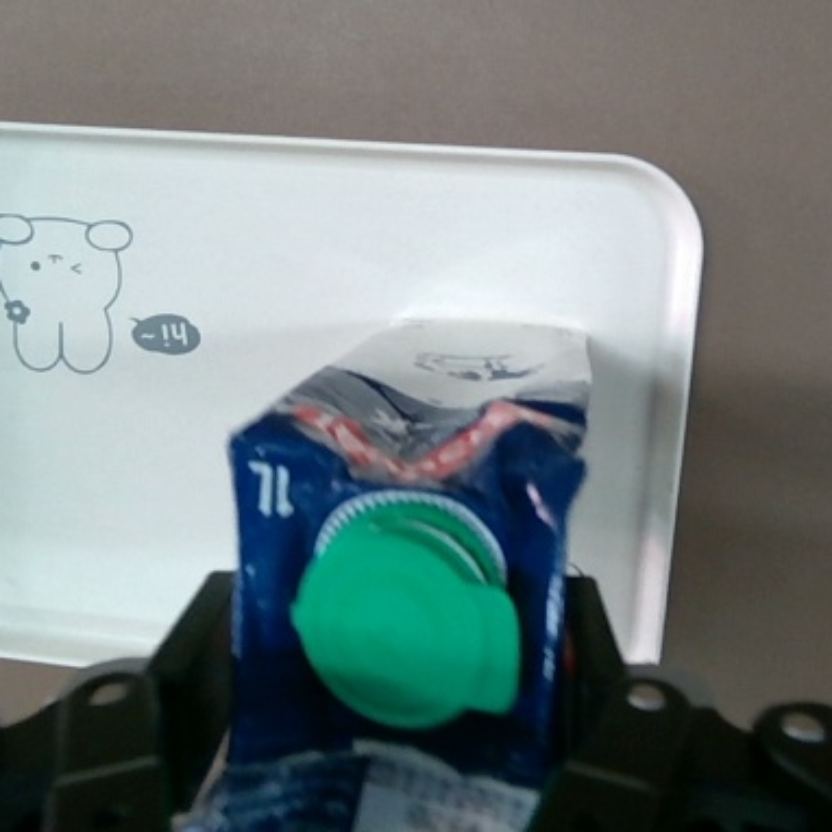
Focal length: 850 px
distance camera the green cap
Measure in cm. -> approximately 12.3 centimetres
